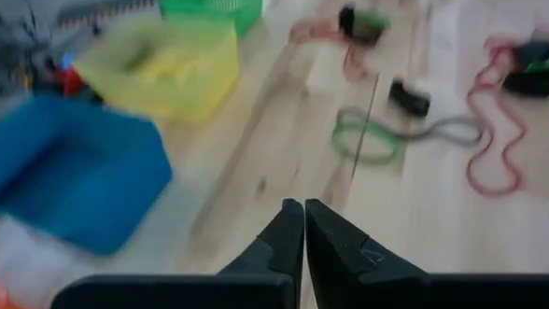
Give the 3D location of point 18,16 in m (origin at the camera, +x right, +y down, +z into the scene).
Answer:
(-2.299, -1.239, 2.718)

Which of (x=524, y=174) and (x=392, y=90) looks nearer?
(x=524, y=174)

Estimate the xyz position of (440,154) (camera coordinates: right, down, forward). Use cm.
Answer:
(16.2, 0.0, 29.4)

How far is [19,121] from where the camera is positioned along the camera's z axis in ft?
1.084

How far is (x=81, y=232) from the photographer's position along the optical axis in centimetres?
23.2

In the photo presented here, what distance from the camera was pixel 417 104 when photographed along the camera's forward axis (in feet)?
1.051

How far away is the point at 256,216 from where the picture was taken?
28.0cm

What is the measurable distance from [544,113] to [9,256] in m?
0.554

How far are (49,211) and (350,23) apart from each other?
44.7cm

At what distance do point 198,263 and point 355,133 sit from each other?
204 millimetres

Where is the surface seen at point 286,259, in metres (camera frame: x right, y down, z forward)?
(0.002, 0.022, 0.064)

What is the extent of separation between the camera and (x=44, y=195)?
0.330 meters

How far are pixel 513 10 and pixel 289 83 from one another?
0.343 m

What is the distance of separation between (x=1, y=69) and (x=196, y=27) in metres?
2.790

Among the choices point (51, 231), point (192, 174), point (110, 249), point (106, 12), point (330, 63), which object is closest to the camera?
point (51, 231)

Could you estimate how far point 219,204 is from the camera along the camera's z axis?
11.55 inches

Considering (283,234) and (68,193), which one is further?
(68,193)

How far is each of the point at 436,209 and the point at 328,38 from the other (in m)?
0.298

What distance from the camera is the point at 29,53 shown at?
2.418 meters

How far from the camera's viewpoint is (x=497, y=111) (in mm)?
318

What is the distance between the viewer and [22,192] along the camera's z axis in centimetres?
33.6

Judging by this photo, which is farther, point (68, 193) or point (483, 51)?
point (483, 51)

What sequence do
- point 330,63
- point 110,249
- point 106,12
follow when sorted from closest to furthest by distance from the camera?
1. point 110,249
2. point 330,63
3. point 106,12
